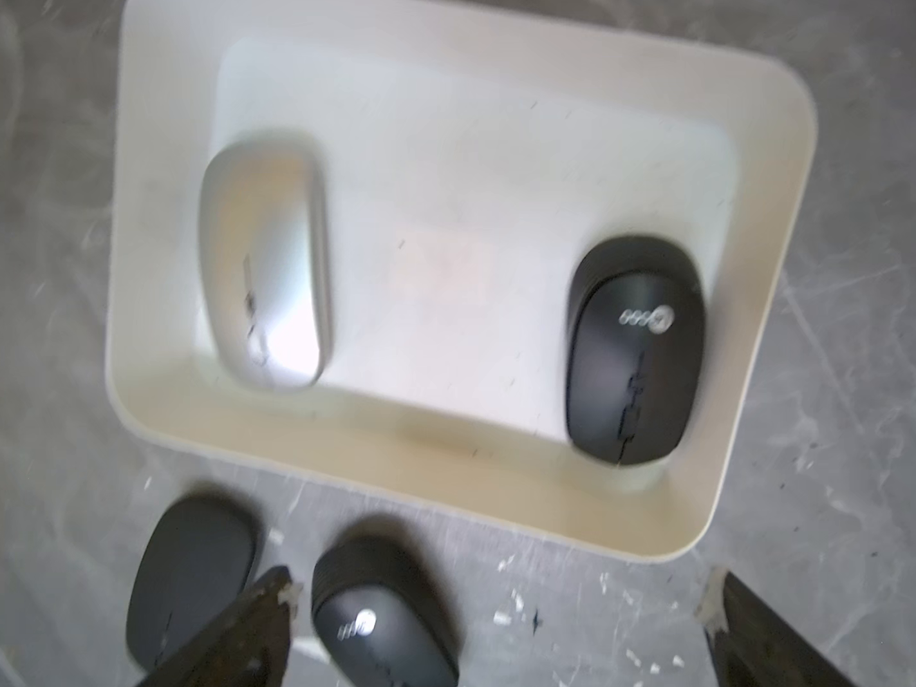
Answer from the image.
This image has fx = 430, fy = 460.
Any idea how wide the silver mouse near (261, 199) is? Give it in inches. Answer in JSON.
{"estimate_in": 2.3}

